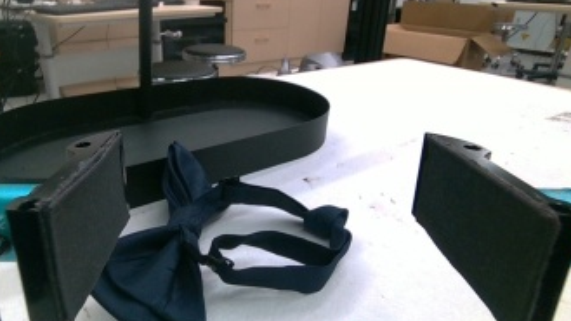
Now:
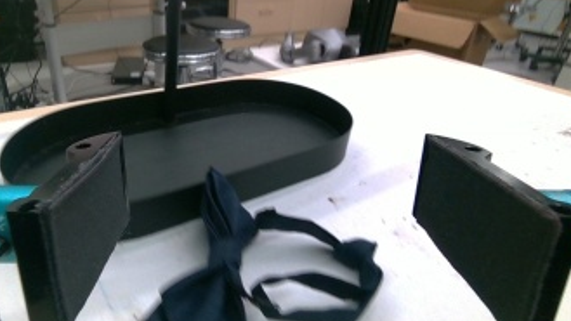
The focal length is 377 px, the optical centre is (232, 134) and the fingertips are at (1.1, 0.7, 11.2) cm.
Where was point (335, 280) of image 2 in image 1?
[299, 240]
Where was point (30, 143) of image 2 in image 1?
[0, 137]
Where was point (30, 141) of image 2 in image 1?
out of view
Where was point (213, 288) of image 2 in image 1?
[165, 249]
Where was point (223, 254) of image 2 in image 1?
[180, 219]
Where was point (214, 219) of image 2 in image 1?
[174, 188]
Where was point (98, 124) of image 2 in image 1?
[73, 121]
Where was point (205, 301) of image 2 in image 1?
[155, 261]
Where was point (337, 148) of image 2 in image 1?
[313, 132]
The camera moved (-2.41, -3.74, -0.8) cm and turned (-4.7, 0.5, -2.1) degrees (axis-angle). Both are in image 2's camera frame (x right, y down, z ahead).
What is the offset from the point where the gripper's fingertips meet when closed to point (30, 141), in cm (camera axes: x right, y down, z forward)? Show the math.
In image 1: out of view, so can't triangulate
Estimated depth ≈ 29.7 cm
Right of the camera ≈ -16.1 cm
Down from the camera ≈ 0.6 cm
From the fingertips = (right, down, depth) - fingertips = (-16.1, 0.6, 29.7) - (1.1, 0.7, 11.2) = (-17.2, -0.1, 18.5) cm
Between the fingers? no
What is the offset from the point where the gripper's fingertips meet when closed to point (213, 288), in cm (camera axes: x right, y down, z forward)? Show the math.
In image 1: (165, 249)
Lens distortion: small
With the camera's turn undone = (165, 249) rotated by (4.7, -0.5, 2.1) degrees = (160, 214)
Shift in y = 214 - 288 = -74 px
Pixels from centre = 214 - 134 = 80 px
Depth = (focal length × move down - pixels from centre × move ahead) / shift = (377 × (-3.74) - 80 × (-0.8)) / (-74) = (-1409.98 - (-64)) / (-74) = -1345.98 / (-74) = 18.2 cm
Right of the camera = (x - centre x) × depth / focal length = (213 - 232) × 18.2 / 377 = -0.9 cm
Down from the camera = (y - centre y) × depth / focal length = (288 - 134) × 18.2 / 377 = 7.4 cm
From the fingertips = (right, down, depth) - fingertips = (-0.9, 7.4, 18.2) - (1.1, 0.7, 11.2) = (-2.0, 6.7, 7.0) cm
Between the fingers? no
